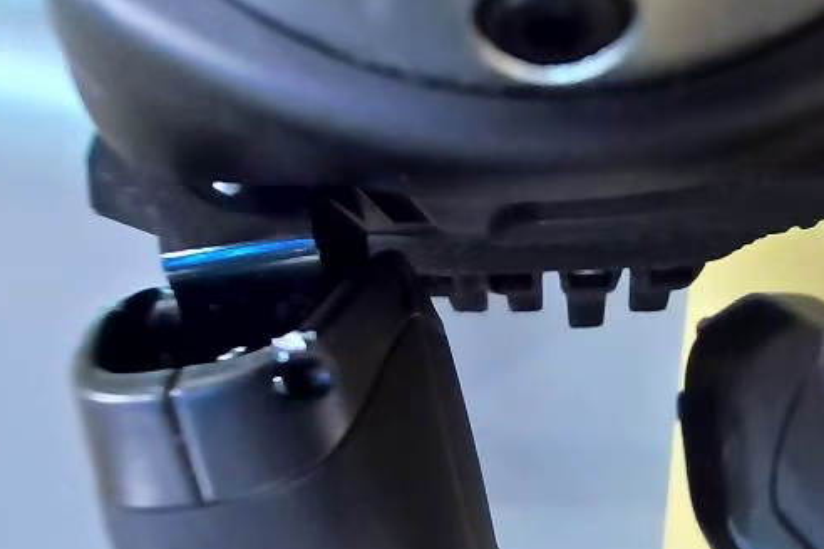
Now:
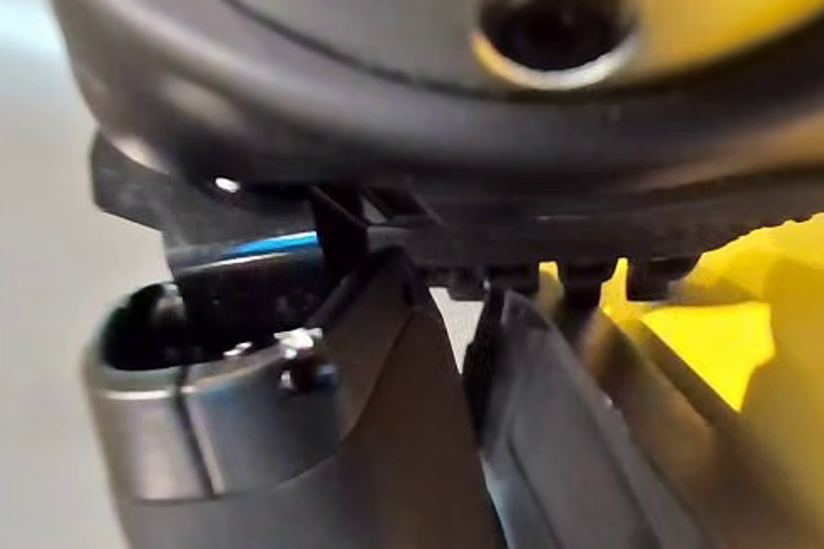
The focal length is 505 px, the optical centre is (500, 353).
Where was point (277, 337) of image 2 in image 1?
on the gripper
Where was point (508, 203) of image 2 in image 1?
on the gripper
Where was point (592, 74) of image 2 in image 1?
moved
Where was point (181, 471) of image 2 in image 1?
moved
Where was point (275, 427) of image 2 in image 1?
on the gripper
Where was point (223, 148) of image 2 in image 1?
on the gripper
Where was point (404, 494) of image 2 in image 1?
on the gripper
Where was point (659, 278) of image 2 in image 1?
on the gripper
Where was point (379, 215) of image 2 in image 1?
on the gripper
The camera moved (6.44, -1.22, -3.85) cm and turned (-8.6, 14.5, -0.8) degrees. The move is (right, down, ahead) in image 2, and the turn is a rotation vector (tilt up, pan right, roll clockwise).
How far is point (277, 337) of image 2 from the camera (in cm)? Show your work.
Match in image 1: it moves with the camera, so can't triangulate
Depth ≈ 4.8 cm
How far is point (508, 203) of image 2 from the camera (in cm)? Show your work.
Match in image 1: it moves with the camera, so can't triangulate
Depth ≈ 6.2 cm
